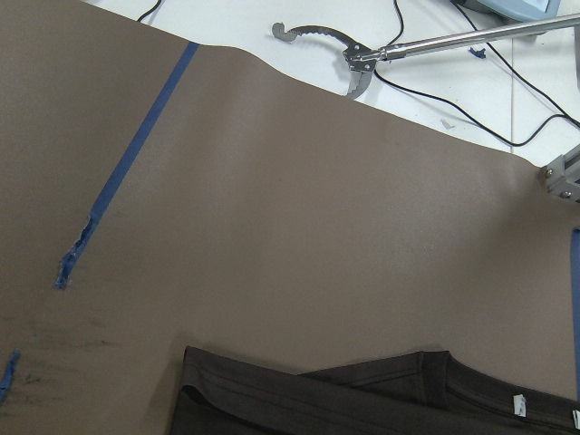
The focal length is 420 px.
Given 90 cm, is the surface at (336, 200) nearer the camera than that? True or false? True
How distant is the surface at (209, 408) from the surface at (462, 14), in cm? Approximately 71.1 cm
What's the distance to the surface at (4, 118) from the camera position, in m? Approximately 0.333 m
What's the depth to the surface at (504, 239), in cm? Approximately 37.8 cm
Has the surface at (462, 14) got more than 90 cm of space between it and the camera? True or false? False
